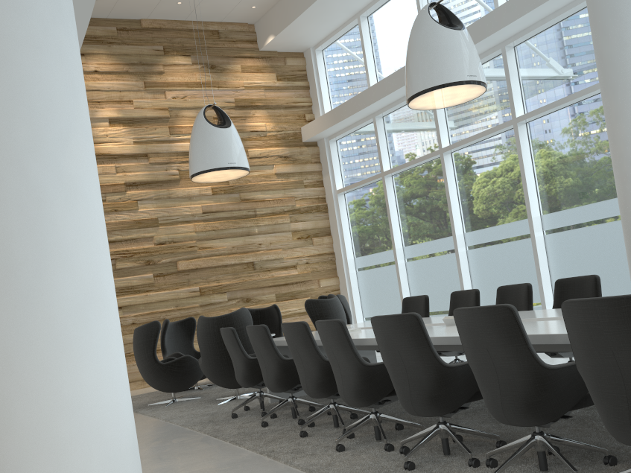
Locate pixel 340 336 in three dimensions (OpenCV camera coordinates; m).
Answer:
(0.18, 0.70, 4.60)

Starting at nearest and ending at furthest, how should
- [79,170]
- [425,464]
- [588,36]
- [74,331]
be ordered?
[74,331], [79,170], [425,464], [588,36]

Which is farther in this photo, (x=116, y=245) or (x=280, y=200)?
(x=280, y=200)

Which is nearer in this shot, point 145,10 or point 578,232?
point 578,232

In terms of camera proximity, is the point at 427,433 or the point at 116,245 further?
the point at 116,245

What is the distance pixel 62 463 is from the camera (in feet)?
8.87

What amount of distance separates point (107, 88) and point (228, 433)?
8081 mm

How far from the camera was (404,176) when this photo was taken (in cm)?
1188

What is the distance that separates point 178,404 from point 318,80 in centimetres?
763

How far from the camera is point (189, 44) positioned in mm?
12869

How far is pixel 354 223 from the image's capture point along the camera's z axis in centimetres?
1325

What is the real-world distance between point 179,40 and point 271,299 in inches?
205

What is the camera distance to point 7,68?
2.86 meters

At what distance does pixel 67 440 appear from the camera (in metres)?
2.72

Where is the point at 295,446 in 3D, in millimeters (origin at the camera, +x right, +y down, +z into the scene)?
(-158, 1643, 5062)

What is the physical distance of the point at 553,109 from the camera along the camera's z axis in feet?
29.1

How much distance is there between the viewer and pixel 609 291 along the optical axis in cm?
844

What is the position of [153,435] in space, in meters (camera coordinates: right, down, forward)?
(-1.65, 2.02, 6.59)

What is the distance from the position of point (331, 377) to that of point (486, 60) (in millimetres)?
6470

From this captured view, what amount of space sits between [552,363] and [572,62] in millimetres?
3941

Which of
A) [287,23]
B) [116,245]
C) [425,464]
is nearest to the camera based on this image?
[425,464]

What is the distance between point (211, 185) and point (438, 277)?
4.61 m

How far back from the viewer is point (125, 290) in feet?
38.3
